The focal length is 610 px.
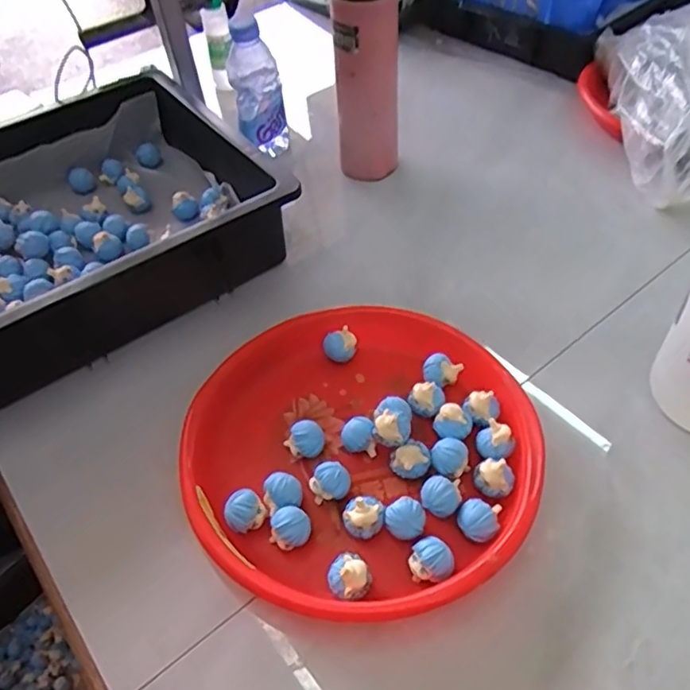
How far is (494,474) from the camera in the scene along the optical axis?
1.393 feet

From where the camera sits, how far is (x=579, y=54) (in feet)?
2.541

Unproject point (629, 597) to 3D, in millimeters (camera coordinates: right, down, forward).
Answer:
(184, 163, 393)

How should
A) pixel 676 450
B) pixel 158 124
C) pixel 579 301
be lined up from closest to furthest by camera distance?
pixel 676 450 < pixel 579 301 < pixel 158 124

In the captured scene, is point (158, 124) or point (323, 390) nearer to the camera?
point (323, 390)

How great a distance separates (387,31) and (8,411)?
0.485 metres

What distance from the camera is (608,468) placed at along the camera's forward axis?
0.455 metres

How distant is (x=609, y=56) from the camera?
72.6cm

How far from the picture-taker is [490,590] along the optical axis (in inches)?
15.81

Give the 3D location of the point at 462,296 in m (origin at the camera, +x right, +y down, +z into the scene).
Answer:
(0.111, -0.045, 0.574)

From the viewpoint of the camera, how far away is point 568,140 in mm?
721

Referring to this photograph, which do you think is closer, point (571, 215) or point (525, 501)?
point (525, 501)

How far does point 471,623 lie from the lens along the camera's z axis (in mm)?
390

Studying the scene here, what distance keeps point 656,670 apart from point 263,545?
254mm

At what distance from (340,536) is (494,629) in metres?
0.115

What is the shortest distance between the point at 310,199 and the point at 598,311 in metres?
0.690

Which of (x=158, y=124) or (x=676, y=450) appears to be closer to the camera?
(x=676, y=450)

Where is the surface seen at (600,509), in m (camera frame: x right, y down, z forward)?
(0.182, 0.117, 0.434)

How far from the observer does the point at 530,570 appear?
40.7cm

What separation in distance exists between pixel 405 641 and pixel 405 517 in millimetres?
76

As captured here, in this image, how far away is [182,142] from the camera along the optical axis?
0.752 metres

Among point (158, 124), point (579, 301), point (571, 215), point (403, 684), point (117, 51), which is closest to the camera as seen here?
point (403, 684)

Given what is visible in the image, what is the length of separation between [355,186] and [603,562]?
0.461 m
